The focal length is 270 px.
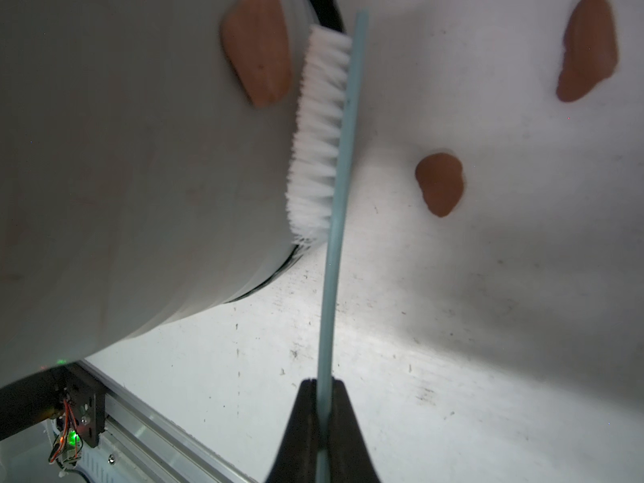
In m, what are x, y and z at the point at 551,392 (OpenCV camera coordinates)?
(0.100, 0.061, 0.121)

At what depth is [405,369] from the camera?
0.147m

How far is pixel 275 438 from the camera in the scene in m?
0.189

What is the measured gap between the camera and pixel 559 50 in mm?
113

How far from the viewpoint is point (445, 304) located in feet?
0.448

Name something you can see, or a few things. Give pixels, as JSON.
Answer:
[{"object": "brush", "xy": [335, 250]}]

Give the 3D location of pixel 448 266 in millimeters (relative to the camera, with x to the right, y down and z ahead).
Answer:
(62, 11, 135)

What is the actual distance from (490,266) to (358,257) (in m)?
0.063

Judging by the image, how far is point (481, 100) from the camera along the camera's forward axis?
12.5cm

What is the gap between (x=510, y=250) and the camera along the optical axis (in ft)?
0.406

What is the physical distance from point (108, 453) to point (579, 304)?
0.429 metres

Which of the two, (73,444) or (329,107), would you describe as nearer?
(329,107)

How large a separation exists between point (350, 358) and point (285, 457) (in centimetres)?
10.2

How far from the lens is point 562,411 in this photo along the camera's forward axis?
4.70 inches

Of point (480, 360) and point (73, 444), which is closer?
point (480, 360)

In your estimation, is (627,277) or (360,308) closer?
(627,277)

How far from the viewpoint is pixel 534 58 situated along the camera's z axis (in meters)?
0.116

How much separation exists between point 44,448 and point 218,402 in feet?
1.043
